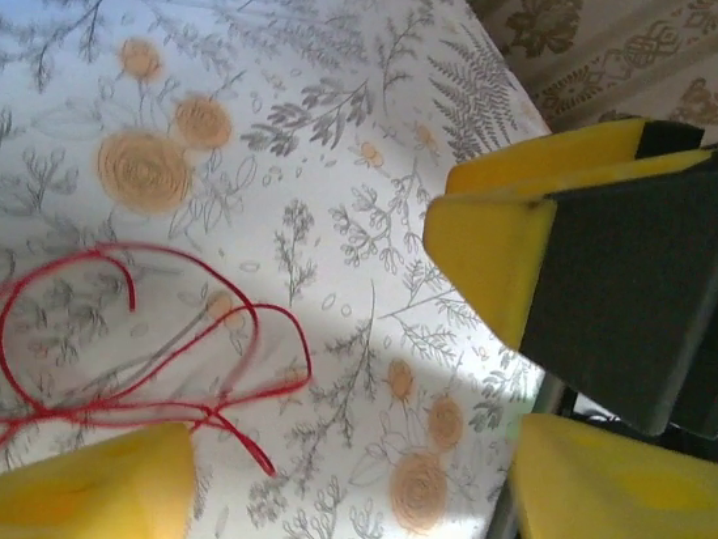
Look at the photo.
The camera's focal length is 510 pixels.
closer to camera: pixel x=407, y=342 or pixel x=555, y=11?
Going with pixel x=407, y=342.
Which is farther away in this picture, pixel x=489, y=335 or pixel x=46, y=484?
It would be pixel x=489, y=335.
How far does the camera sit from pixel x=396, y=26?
It's roughly 361 millimeters from the lens.
